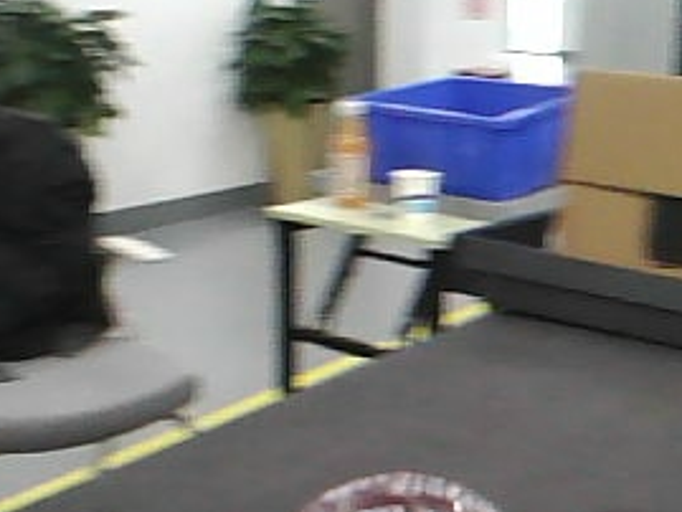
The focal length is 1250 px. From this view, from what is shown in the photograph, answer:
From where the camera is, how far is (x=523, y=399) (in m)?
1.111

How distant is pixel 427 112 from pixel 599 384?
1.184 metres

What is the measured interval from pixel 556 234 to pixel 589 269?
136 millimetres

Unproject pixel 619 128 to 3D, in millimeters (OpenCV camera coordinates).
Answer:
(309, -142, 1383)

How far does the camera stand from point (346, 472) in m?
0.960

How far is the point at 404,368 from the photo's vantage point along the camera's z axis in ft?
3.888

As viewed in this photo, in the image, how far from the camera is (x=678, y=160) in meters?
1.346

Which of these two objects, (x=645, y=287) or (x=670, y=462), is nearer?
(x=670, y=462)

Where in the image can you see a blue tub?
(470, 130)

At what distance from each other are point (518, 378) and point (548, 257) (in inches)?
8.49

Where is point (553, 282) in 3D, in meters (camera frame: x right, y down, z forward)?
(0.229, 0.029, 1.342)

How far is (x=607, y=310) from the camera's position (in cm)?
130.6

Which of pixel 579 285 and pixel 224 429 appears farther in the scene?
pixel 579 285

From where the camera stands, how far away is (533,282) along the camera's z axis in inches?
53.54

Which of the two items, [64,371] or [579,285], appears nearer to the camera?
[579,285]

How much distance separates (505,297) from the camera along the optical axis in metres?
1.377

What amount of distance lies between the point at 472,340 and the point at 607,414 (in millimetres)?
220

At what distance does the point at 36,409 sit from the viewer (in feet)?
6.320
